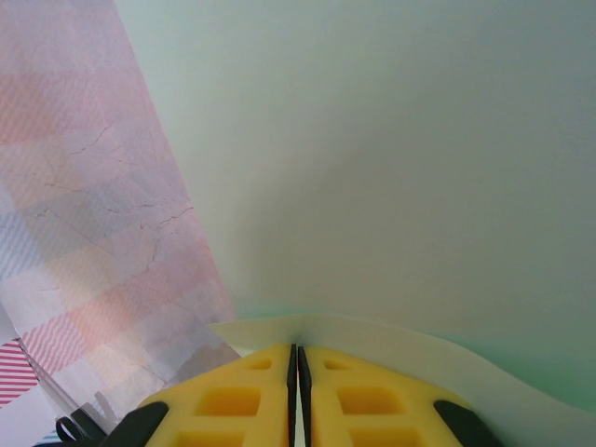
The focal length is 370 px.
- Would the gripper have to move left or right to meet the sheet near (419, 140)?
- Right
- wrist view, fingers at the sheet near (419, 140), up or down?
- Up
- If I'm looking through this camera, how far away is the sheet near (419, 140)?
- 0.053 metres
